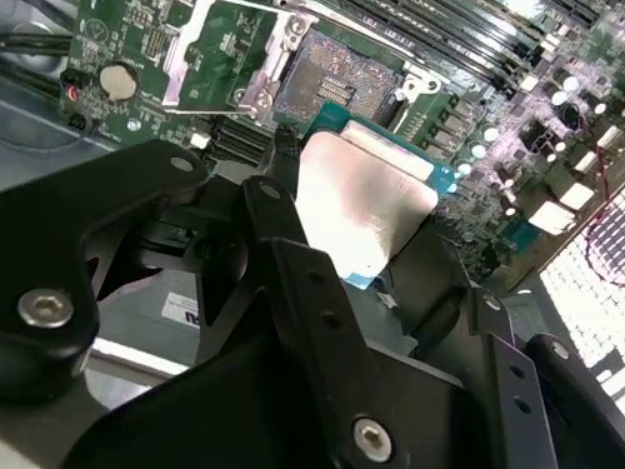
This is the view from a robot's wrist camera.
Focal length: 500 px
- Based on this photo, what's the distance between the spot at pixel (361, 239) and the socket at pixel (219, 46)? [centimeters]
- 17.1 cm
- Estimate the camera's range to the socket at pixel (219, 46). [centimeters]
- 27.2 cm
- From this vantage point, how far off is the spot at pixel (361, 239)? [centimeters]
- 15.5 cm
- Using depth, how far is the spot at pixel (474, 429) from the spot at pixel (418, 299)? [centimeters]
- 5.9 cm
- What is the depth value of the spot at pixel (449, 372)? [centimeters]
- 10.3 cm
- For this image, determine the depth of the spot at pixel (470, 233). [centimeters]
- 33.9 cm
